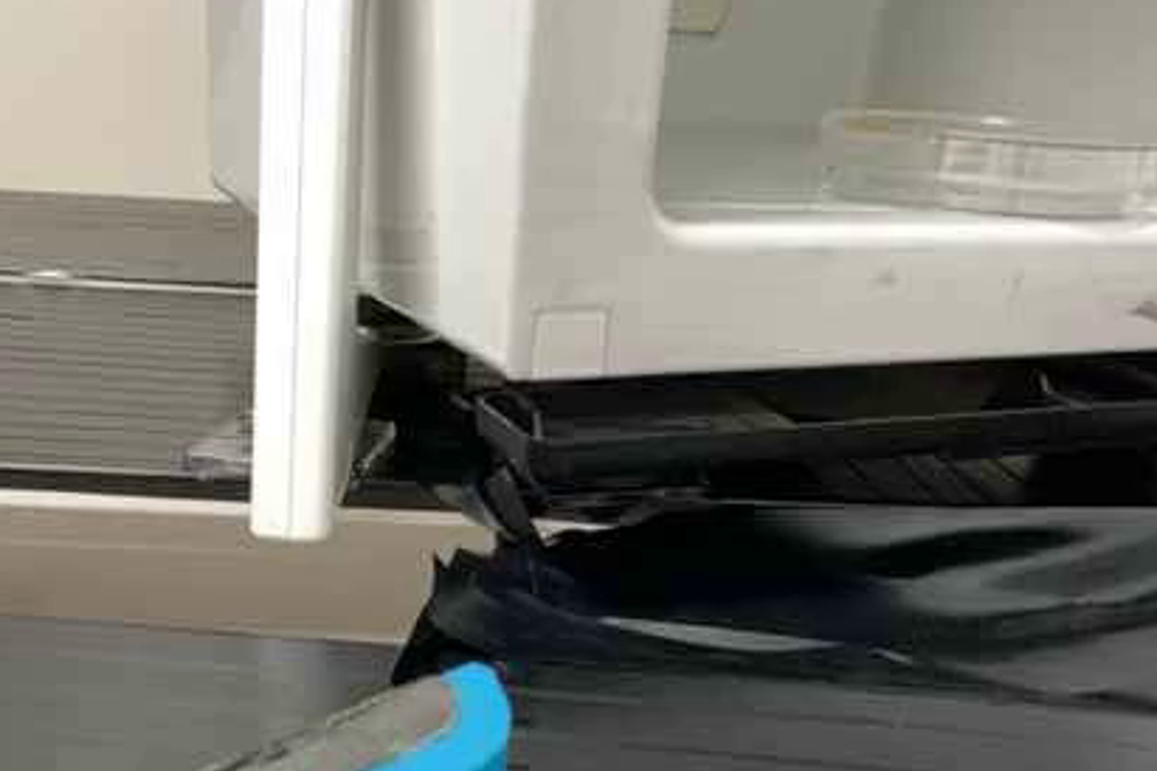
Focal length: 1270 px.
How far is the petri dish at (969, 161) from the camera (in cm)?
34.8
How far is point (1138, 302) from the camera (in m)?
0.36
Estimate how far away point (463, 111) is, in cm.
28.6
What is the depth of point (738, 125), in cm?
58.1
